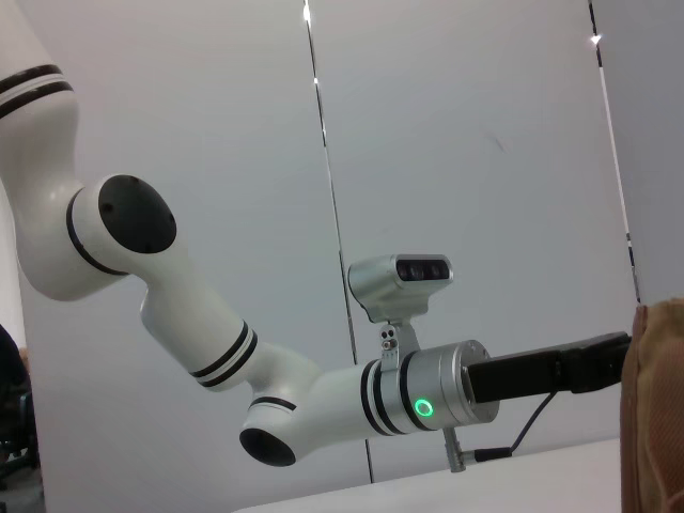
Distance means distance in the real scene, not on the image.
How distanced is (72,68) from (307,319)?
0.455 m

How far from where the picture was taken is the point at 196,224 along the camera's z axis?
0.869 meters

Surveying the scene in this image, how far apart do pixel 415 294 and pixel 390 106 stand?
16.28 inches

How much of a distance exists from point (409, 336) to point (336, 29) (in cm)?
50.7

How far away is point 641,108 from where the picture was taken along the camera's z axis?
849mm

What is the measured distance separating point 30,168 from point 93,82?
0.439 m

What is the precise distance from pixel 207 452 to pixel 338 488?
0.178 metres

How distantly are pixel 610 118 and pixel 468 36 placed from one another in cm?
22.7

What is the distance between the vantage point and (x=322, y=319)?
875mm

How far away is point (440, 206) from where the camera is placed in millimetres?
892

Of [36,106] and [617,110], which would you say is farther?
[617,110]

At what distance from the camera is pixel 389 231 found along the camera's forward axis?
886 millimetres

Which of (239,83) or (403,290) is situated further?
(239,83)

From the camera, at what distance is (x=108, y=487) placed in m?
0.837

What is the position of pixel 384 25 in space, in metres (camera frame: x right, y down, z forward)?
(0.048, -0.318, 0.890)

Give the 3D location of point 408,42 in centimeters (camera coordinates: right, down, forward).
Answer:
(8.2, -29.5, 89.0)

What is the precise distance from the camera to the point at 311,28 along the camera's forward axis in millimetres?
891

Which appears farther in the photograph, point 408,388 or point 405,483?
point 405,483

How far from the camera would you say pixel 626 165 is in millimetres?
889

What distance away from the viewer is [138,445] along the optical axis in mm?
844

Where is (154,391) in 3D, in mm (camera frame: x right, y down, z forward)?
(-254, 175, 850)
